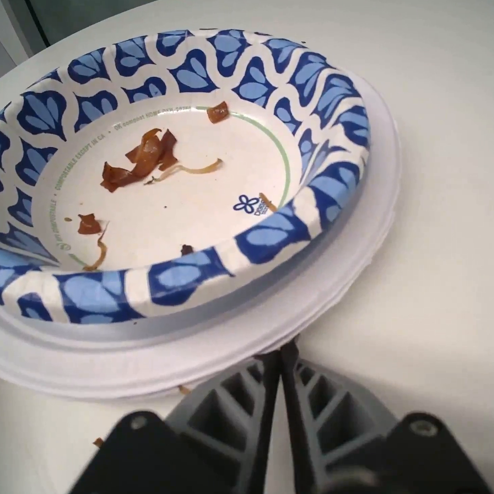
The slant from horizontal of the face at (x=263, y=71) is 61°.
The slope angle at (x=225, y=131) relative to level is 9°.
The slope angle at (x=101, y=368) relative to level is 12°.
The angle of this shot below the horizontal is 49°.
